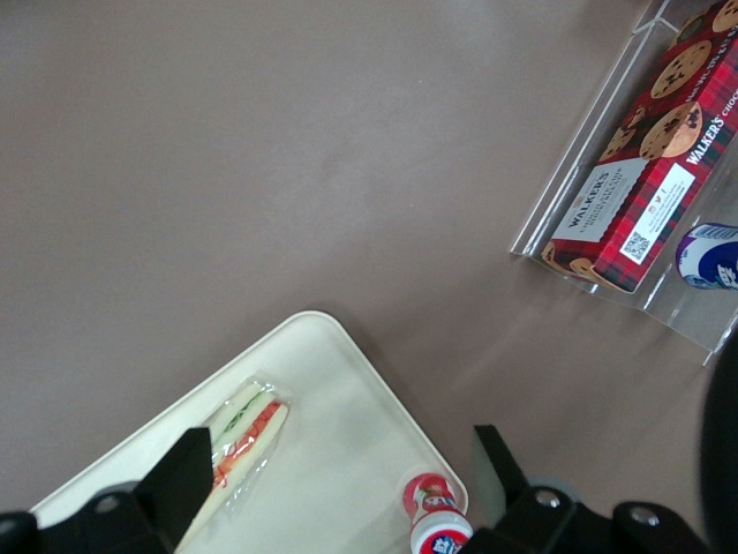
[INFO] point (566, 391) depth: 43cm.
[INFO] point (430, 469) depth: 43cm.
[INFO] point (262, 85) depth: 39cm.
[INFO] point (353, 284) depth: 41cm.
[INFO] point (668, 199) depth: 31cm.
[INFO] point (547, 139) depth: 41cm.
